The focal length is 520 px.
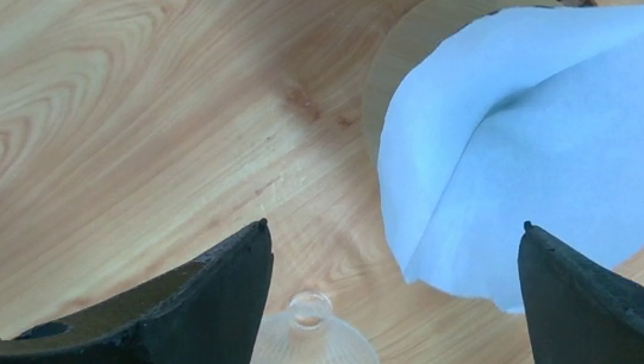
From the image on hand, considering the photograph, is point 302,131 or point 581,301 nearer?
point 581,301

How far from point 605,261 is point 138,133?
292 mm

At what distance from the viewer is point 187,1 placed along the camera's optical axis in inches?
12.97

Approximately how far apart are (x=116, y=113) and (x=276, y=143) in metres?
0.103

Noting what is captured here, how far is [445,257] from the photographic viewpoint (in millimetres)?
182

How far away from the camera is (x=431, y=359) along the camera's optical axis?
0.399 m

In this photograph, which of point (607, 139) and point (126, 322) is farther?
point (607, 139)

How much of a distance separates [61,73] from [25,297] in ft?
0.528

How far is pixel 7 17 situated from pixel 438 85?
11.26 inches

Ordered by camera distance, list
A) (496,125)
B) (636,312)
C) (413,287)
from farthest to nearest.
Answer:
(413,287), (496,125), (636,312)

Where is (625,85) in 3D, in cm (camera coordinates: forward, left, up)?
(17.0, -10.9, 3.5)

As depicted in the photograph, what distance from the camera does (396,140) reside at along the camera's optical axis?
0.558 ft

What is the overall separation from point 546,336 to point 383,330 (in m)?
0.289

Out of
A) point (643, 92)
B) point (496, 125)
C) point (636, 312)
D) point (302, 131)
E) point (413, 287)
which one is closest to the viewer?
point (636, 312)

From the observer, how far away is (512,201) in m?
0.197

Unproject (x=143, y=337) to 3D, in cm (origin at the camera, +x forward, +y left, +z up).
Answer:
(7.8, 2.5, -2.2)

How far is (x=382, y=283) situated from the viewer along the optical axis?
0.381 meters

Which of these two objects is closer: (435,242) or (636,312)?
(636,312)

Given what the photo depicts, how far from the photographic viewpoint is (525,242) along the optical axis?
13.4 cm

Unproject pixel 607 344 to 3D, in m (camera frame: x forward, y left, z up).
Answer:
(0.081, -0.048, -0.028)

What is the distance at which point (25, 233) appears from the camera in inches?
14.82

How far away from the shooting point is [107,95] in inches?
13.70

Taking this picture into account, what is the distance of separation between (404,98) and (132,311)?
0.342 feet
